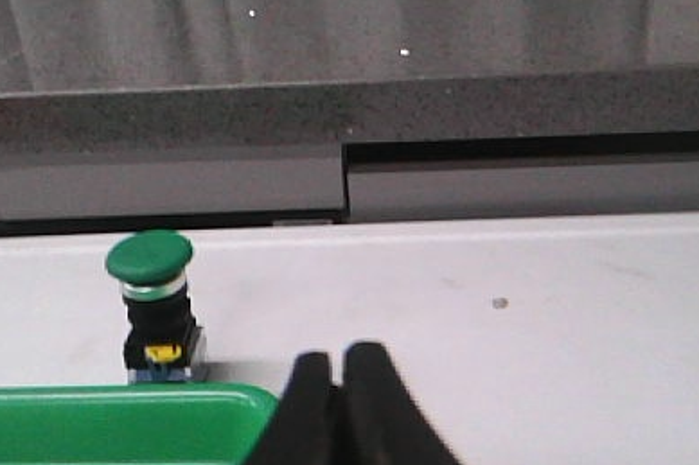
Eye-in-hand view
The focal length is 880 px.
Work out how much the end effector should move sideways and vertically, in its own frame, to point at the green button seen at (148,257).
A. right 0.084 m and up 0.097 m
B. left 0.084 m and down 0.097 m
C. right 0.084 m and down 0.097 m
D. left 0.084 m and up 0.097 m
B.
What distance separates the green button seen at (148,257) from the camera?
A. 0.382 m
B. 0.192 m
A.
